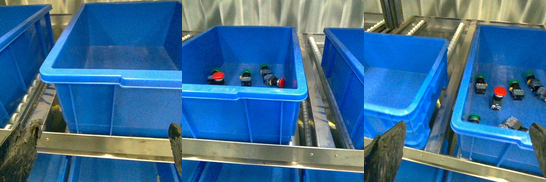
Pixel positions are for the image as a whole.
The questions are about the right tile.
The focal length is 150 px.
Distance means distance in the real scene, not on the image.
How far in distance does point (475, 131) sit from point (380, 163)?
0.634 feet

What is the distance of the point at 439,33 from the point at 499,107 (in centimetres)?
75.2

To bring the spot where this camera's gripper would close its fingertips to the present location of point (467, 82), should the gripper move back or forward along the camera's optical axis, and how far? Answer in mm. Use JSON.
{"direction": "forward", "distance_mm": 245}

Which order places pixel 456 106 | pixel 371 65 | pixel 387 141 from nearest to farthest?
pixel 387 141 → pixel 456 106 → pixel 371 65

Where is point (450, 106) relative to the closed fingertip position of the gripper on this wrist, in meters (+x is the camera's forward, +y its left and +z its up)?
(0.358, 0.019, -0.025)

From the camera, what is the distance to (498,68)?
26.90 inches

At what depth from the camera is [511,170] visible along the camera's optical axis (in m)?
0.333

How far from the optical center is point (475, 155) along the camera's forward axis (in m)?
0.353

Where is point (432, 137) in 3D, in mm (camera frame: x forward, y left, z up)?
(397, 61, -124)

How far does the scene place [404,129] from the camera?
0.098 metres

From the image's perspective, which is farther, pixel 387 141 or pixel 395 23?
pixel 395 23

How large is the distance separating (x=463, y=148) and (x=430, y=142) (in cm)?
9.4

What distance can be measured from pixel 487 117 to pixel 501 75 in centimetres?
24.6

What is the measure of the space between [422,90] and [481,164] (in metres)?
0.213

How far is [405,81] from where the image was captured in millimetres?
587

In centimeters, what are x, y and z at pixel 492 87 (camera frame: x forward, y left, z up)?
(57.4, -14.1, 1.3)

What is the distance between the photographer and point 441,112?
17.76 inches

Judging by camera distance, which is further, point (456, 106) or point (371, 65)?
point (371, 65)

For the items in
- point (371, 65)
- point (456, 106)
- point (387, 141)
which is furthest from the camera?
point (371, 65)

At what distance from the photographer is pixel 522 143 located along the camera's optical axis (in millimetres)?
237

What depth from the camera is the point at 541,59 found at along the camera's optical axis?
2.098 ft

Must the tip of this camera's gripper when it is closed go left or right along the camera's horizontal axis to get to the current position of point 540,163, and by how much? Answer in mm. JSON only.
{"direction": "right", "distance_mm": 45}

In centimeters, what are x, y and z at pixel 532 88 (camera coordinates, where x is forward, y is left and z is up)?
(55.8, -28.5, 1.0)

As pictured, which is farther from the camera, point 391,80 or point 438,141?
point 391,80

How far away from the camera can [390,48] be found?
57.6 cm

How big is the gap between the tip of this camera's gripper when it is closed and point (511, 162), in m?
0.286
